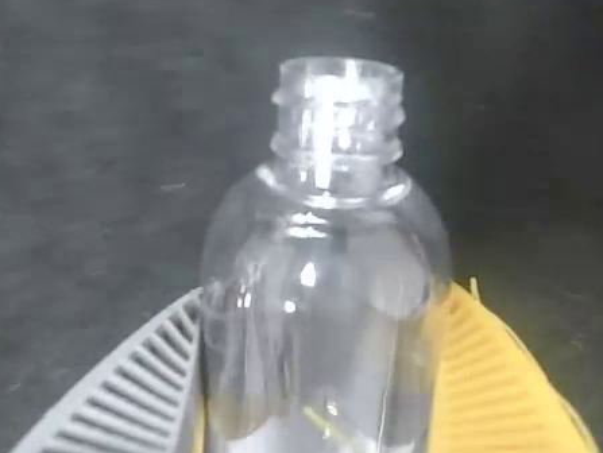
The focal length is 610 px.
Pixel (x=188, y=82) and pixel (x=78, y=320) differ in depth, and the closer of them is pixel (x=188, y=82).
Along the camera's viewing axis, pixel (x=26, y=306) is 0.160m out.
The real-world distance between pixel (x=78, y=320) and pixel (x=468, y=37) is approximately 0.117m.
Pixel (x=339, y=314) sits 0.096m from the camera.
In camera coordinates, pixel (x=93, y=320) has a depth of 0.161m.
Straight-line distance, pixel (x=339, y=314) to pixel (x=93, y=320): 0.088m.
